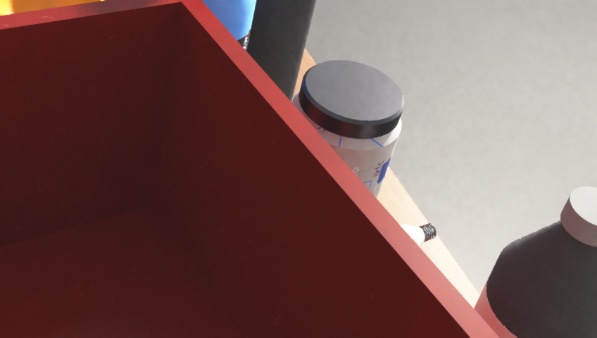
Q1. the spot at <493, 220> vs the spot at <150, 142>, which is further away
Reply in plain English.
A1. In this photo, of the spot at <493, 220> and the spot at <150, 142>, the more distant one is the spot at <493, 220>.

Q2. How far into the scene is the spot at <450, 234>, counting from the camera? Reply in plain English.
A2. From the viewpoint of this photo, the spot at <450, 234> is 1960 millimetres away.

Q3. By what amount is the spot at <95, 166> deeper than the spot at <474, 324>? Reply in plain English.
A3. Measured from the camera, the spot at <95, 166> sits behind the spot at <474, 324> by 199 millimetres.

